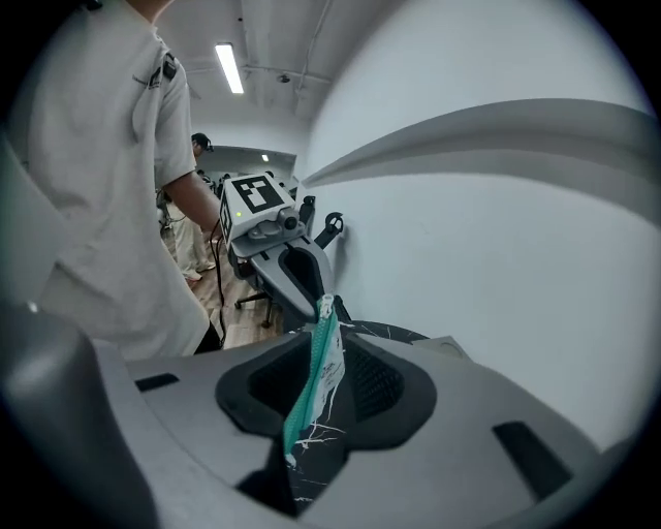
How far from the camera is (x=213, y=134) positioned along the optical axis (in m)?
2.31

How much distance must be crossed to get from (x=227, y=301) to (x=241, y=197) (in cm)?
162.5

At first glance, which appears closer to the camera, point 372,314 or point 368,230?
point 372,314

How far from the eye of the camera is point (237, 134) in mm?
2513

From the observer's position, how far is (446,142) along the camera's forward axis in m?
0.48

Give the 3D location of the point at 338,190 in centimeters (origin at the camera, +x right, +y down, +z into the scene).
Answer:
(9.1, -74.6, 161.3)

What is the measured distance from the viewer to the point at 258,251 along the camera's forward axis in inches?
6.70

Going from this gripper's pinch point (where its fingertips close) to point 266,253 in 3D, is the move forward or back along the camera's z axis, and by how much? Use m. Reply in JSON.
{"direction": "forward", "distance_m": 0.070}

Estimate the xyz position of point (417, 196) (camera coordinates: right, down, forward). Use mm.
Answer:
(421, -299, 660)

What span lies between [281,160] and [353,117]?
3044 millimetres

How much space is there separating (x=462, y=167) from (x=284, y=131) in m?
3.79

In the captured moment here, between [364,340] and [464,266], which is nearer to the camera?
[364,340]

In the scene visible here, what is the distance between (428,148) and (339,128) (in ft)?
3.59

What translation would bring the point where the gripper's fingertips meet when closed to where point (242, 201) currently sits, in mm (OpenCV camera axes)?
(-90, -117, 48)

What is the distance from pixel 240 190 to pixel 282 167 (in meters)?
4.14

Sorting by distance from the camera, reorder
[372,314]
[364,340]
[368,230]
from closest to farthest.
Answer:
1. [364,340]
2. [372,314]
3. [368,230]

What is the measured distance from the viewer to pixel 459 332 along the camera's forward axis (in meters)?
0.43

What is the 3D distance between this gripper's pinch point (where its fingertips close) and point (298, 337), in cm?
1.6

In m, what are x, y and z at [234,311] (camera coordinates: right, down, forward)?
(-0.887, 0.489, 1.288)

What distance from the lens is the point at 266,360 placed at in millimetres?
67

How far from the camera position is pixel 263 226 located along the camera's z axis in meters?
0.18

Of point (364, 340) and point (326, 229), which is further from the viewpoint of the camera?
point (326, 229)

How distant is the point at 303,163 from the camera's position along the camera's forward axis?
3.35 m

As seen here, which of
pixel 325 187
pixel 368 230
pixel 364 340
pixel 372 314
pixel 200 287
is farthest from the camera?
pixel 325 187

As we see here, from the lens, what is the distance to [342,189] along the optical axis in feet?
4.98

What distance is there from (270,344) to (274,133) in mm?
4092

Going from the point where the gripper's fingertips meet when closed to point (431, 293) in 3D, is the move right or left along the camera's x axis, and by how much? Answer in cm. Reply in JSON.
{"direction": "right", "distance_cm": 42.5}
